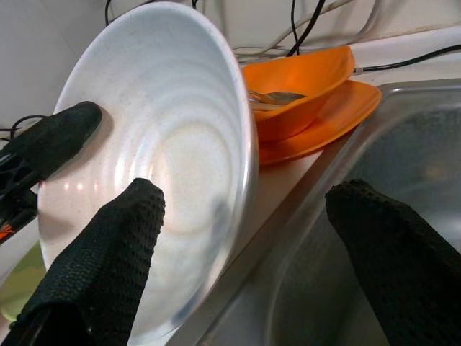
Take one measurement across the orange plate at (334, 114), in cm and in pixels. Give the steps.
True span ~ 15.3 cm
Endpoints: (265, 165), (374, 86)
Span in pixels = sqrt((374 - 265)**2 + (165 - 86)**2) = 135 px
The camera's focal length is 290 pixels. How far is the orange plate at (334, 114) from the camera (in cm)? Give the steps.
Depth = focal length * true span / span in pixels = 290 * 15.3 / 135 = 32.9 cm
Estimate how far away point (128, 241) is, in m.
0.070
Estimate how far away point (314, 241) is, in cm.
23.4
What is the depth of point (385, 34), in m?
0.387
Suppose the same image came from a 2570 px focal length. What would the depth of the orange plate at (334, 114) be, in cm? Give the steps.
Depth = focal length * true span / span in pixels = 2570 * 15.3 / 135 = 291.3 cm
